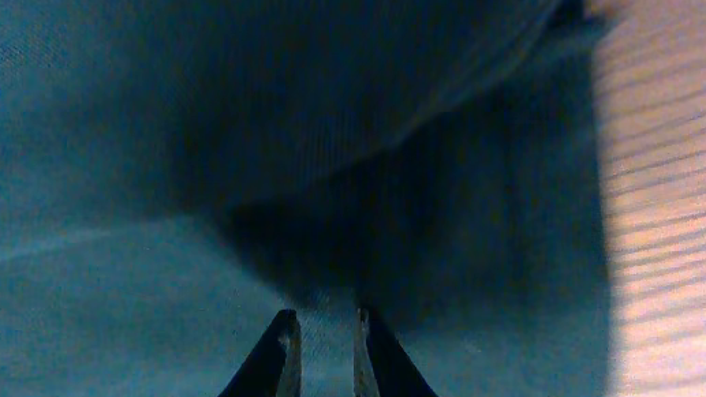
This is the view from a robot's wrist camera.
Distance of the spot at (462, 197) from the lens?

4.4 inches or so.

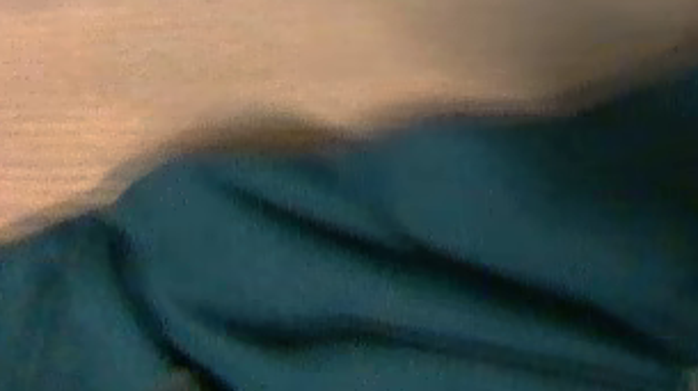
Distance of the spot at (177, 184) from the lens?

12.6 inches or so.

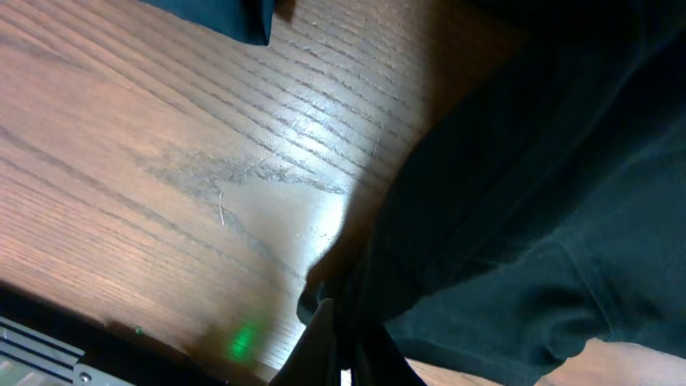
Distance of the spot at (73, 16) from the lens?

6.4 inches or so.

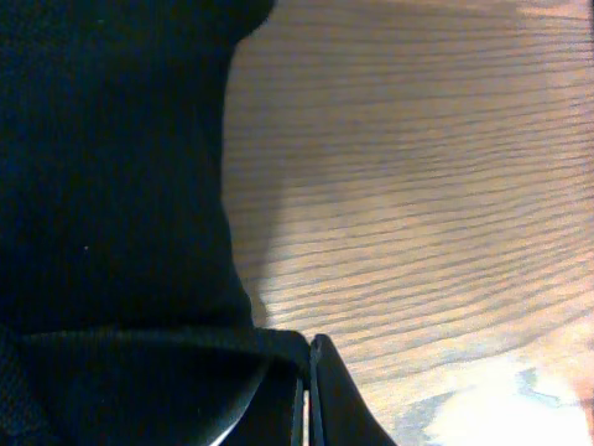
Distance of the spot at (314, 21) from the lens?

5.8 inches or so.

